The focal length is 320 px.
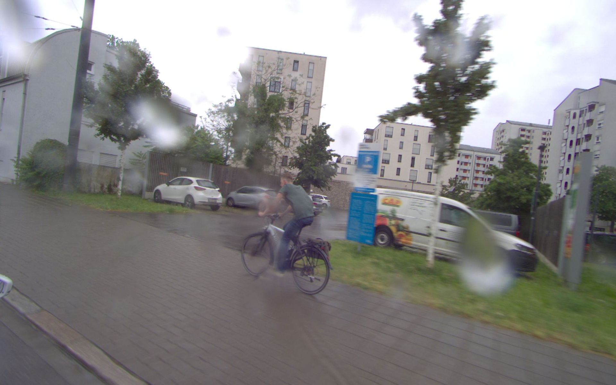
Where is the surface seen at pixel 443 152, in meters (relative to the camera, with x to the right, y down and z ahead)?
(2.79, -0.98, 6.58)

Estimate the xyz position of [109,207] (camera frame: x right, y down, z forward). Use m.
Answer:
(-7.43, 0.24, 11.75)

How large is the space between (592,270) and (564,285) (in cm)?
696

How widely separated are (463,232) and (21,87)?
22729mm

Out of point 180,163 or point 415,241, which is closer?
point 415,241

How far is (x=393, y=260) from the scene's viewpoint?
7532 mm

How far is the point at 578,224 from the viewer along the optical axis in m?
7.50

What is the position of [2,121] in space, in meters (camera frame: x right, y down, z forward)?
(-18.42, -4.63, 19.00)

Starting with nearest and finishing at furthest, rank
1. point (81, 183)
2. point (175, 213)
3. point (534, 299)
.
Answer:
point (534, 299) < point (175, 213) < point (81, 183)

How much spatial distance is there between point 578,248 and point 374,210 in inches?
190

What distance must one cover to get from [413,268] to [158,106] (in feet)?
42.3

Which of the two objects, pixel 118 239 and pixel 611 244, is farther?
pixel 611 244

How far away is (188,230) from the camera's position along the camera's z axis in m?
9.18

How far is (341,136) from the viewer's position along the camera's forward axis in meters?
8.09

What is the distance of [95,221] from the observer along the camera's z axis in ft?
29.5

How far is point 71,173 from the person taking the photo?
14699 millimetres

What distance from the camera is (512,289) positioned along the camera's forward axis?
6326 mm

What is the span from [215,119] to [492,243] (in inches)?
911

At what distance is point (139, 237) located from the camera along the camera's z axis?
753cm

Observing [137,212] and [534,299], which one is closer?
[534,299]

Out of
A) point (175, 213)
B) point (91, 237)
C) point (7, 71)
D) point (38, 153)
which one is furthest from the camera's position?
point (7, 71)

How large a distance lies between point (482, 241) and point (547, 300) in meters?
2.54

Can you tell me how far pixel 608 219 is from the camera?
165ft
